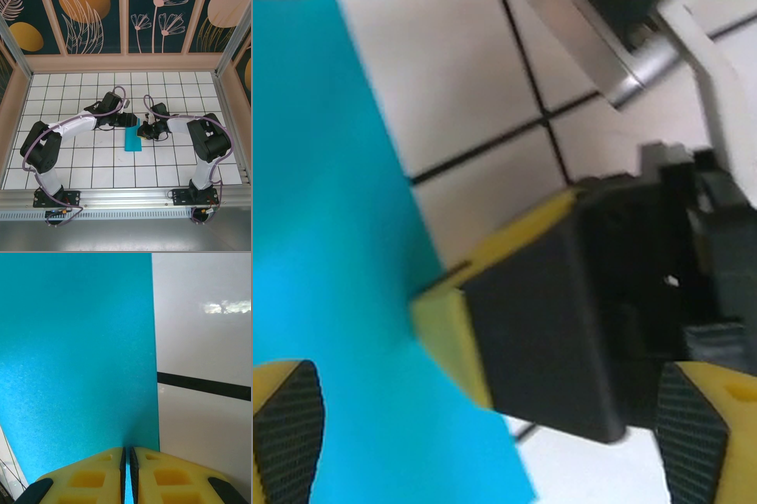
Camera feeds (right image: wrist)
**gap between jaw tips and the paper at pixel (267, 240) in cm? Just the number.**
9.2

